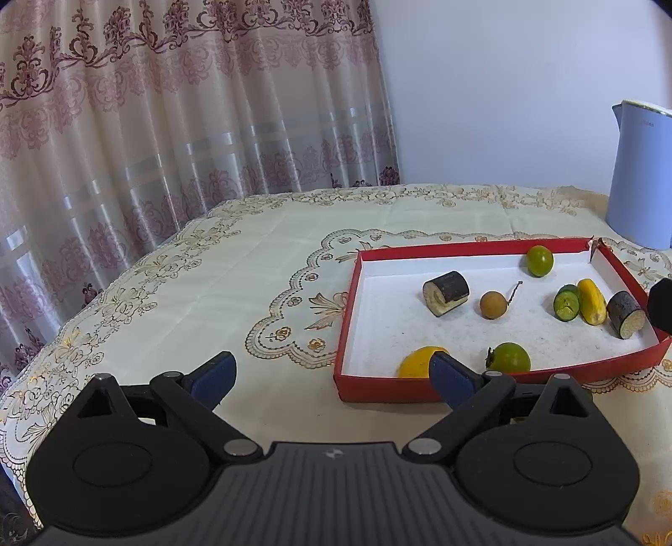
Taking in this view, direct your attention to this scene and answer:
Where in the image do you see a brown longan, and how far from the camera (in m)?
(492,304), 0.270 m

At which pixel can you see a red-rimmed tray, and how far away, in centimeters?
(385, 322), 30.7 centimeters

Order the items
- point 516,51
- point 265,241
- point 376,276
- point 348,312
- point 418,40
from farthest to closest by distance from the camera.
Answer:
point 418,40, point 516,51, point 265,241, point 376,276, point 348,312

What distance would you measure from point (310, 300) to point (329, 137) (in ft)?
3.16

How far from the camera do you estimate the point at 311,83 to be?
98.0cm

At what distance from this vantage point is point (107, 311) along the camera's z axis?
0.43 m

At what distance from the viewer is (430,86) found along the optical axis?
1.06 metres

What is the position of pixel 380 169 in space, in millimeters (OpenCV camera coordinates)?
(216, -504, 1378)

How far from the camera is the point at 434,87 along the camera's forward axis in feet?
3.47

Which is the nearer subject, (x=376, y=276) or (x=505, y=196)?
(x=376, y=276)

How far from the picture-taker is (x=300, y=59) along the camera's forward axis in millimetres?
901

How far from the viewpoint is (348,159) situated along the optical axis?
1.24m

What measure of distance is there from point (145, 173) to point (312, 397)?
0.79 metres

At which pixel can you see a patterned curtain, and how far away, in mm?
(168, 126), 759 mm

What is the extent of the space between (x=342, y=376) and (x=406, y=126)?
129.6 cm

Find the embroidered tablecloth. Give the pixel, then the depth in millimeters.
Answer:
[231, 273], 457 millimeters

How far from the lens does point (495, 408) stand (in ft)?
0.24

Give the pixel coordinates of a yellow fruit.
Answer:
(416,362)

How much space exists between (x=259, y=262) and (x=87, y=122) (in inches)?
24.99

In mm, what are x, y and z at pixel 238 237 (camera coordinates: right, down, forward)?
(-181, -79, 575)

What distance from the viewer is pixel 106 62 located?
531 millimetres

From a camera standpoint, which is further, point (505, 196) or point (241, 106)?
point (241, 106)
